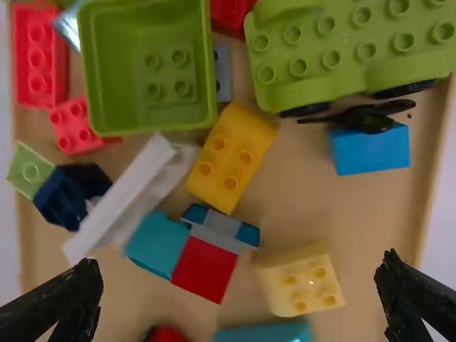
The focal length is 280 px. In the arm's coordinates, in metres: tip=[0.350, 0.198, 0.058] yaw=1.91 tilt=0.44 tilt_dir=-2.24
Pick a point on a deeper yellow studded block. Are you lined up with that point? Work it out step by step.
Deeper yellow studded block: at (241, 137)
Going straight down, the gripper lands at: (267, 217)
Error right in the picture ≈ -0.012 m
Error up in the picture ≈ 0.049 m
Picture right, in the arm's axes = (cos(yaw), sin(yaw)) = (cos(1.91), sin(1.91)) = (-0.333, 0.943)
Picture up, in the arm's axes = (-sin(yaw), cos(yaw)) = (-0.943, -0.333)
Move = error right * picture right + error up * picture up = -0.012 * (-0.333, 0.943) + 0.049 * (-0.943, -0.333) = (-0.042, -0.028) m
Goal = tip + move = (0.350, 0.198) + (-0.042, -0.028) = (0.308, 0.170) m
Distance to move = sqrt((-0.042)^2 + (-0.028)^2) = 0.050 m
Lined up (within 0.02 m)? 0.050 >= 0.02, so no
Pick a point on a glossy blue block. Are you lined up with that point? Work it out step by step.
Glossy blue block: at (358, 152)
Going straight down, the gripper lands at: (267, 217)
Error right in the picture ≈ 0.047 m
Error up in the picture ≈ 0.041 m
Picture right, in the arm's axes = (cos(yaw), sin(yaw)) = (cos(1.91), sin(1.91)) = (-0.333, 0.943)
Picture up, in the arm's axes = (-sin(yaw), cos(yaw)) = (-0.943, -0.333)
Move = error right * picture right + error up * picture up = 0.047 * (-0.333, 0.943) + 0.041 * (-0.943, -0.333) = (-0.054, 0.031) m
Goal = tip + move = (0.350, 0.198) + (-0.054, 0.031) = (0.296, 0.229) m
Distance to move = sqrt((-0.054)^2 + 0.031^2) = 0.062 m
Lined up (within 0.02 m)? 0.062 >= 0.02, so no
